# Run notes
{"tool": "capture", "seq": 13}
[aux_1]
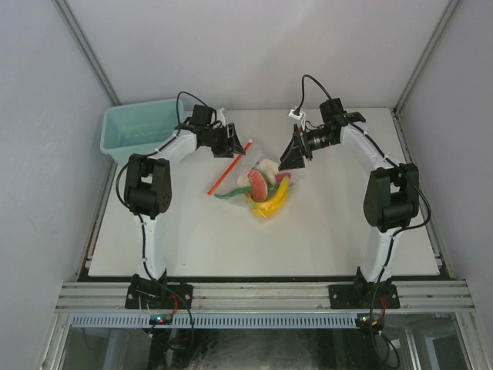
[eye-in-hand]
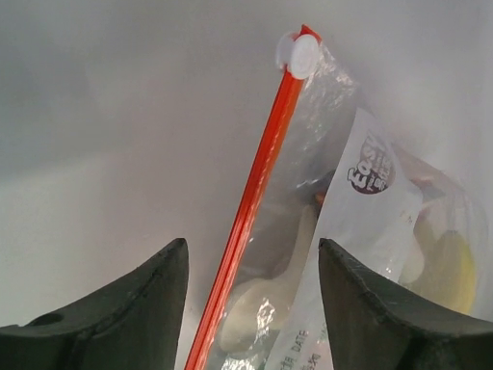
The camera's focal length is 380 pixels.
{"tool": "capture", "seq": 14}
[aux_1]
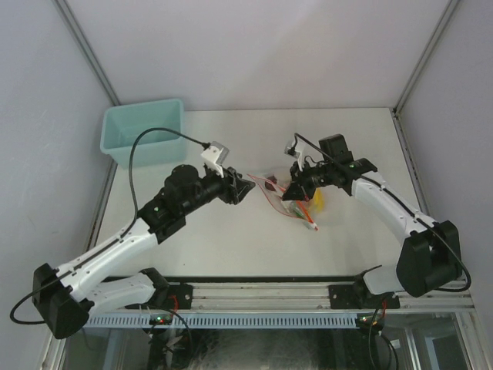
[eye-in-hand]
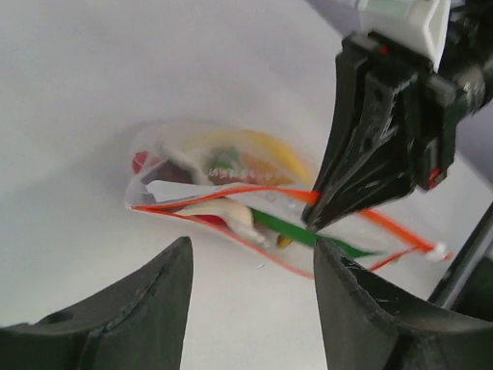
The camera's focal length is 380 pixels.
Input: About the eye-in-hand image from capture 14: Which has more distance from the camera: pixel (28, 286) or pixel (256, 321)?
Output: pixel (256, 321)
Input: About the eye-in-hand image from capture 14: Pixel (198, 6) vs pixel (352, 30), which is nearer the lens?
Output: pixel (198, 6)
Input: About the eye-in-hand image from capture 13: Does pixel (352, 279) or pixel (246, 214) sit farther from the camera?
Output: pixel (246, 214)
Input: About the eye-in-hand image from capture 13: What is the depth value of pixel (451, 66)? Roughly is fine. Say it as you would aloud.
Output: thirty-one centimetres
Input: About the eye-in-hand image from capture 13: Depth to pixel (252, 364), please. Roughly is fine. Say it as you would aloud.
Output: twenty-five centimetres
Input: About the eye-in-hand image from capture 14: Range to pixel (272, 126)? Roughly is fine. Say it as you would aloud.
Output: fifty-four centimetres
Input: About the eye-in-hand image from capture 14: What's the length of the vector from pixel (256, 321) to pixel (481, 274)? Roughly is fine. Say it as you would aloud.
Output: thirty-six centimetres
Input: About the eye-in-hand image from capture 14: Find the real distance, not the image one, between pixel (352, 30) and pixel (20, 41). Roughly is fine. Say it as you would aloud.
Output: fifty-seven centimetres
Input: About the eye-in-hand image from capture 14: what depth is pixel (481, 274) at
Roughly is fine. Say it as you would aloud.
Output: fifty-three centimetres
